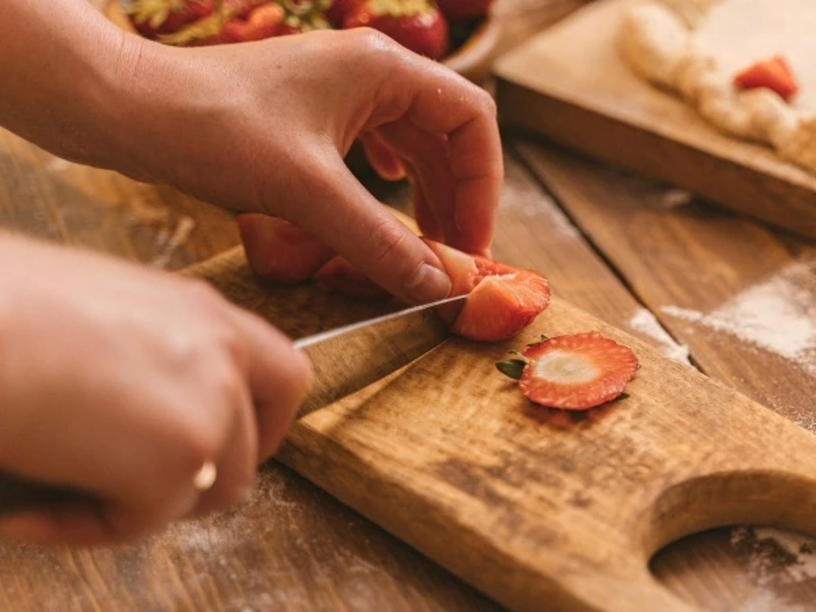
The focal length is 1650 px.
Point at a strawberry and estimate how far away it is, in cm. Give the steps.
Pixel: (573, 371)
Edge pixels: (498, 369), (637, 367)
Apparent size = √((637 - 498)² + (369 - 367)²) = 139 px
Actual size ≈ 3.5 cm
Distance = focal length × actual size / apparent size = 1650 × 3.5 / 139 = 41.5 cm
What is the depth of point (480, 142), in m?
0.458
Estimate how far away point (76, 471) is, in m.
0.318
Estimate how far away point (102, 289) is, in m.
0.320
